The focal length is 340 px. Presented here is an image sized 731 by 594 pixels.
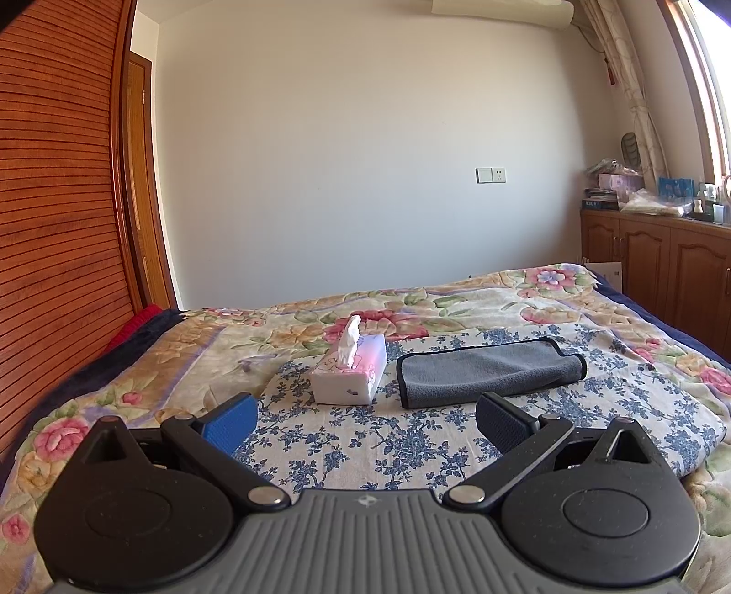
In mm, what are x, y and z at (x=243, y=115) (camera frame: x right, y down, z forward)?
(-695, -1112, 1551)

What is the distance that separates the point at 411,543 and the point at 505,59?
2187 mm

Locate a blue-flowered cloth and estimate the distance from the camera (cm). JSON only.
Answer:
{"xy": [366, 439], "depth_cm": 40.9}

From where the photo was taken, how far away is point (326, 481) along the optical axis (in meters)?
0.34

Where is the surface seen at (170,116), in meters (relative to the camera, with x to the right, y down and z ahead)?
(-1.194, -1.205, 1.525)

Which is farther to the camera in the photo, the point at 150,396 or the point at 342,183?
the point at 342,183

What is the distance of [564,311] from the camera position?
790mm

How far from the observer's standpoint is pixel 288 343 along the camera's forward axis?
84.1 centimetres

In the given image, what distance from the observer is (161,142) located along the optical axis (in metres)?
1.58

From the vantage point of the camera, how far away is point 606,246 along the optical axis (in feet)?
4.86

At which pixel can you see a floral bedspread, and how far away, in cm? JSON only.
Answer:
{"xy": [526, 297], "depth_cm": 93.5}

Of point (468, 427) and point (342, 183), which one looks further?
point (342, 183)

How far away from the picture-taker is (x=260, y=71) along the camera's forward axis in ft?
4.80

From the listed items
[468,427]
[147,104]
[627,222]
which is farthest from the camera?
[147,104]

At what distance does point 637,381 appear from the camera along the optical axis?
1.322 feet

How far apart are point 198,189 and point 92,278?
121.4cm

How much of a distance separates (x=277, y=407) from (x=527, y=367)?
0.40 meters

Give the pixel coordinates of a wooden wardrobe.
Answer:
(55,229)

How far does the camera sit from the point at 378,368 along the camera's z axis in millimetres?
543

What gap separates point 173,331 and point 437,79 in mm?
1737
